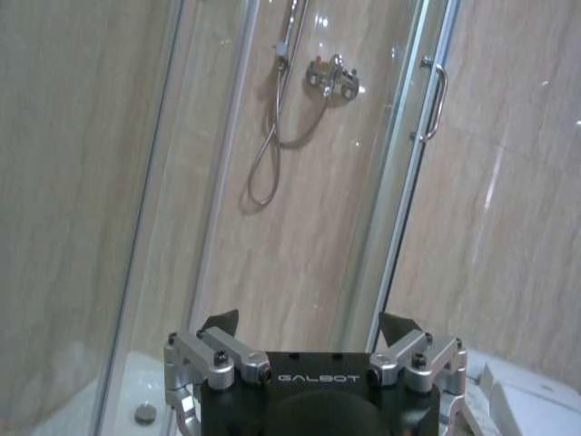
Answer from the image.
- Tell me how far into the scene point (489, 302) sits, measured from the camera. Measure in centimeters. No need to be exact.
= 91
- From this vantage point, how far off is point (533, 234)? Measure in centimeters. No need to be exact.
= 90
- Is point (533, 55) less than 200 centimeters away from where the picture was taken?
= yep
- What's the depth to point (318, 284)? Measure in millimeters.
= 902
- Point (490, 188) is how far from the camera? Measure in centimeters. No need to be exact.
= 89
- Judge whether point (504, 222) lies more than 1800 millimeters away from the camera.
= nope
